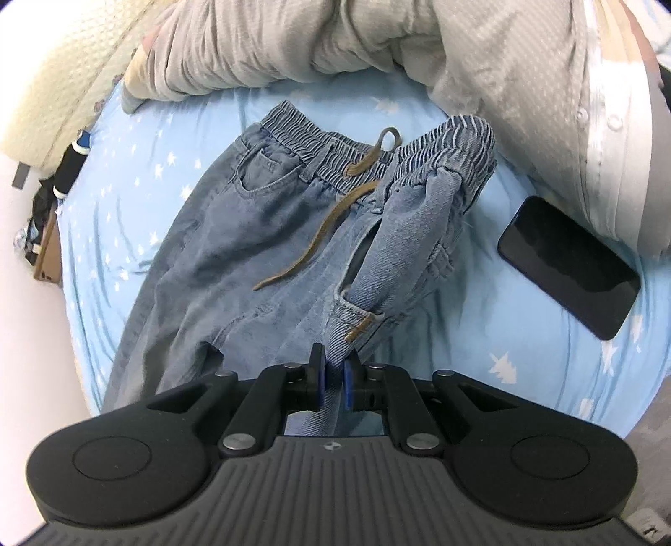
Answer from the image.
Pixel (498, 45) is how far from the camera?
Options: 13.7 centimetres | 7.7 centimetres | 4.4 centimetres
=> 13.7 centimetres
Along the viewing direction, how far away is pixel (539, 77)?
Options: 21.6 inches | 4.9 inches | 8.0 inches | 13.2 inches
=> 4.9 inches
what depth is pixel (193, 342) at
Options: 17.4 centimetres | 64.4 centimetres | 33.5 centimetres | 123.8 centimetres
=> 33.5 centimetres
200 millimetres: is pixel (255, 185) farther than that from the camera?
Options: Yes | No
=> Yes
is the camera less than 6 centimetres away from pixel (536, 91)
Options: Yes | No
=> No
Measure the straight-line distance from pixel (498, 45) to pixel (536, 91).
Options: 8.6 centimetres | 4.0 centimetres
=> 4.0 centimetres
